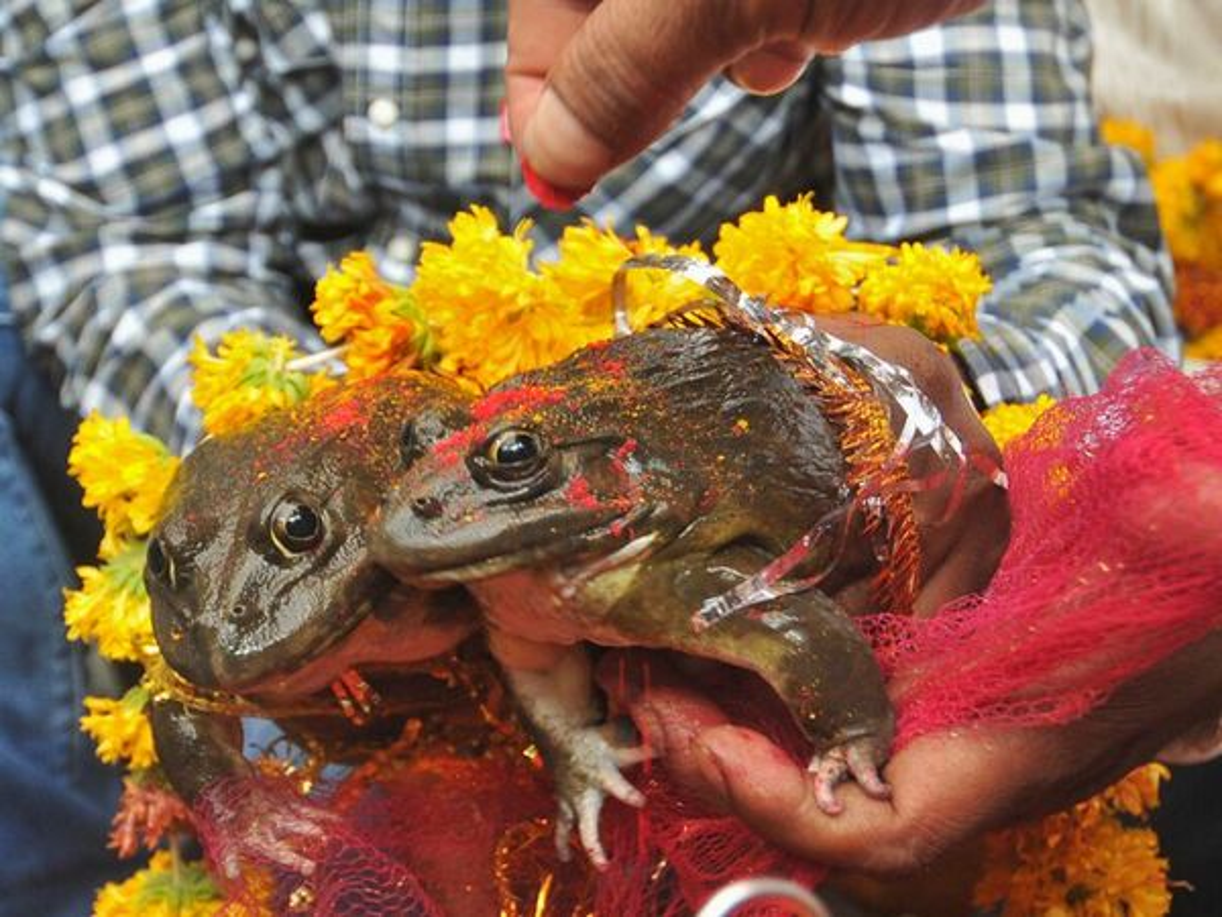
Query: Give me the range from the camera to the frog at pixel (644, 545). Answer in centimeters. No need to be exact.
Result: 40
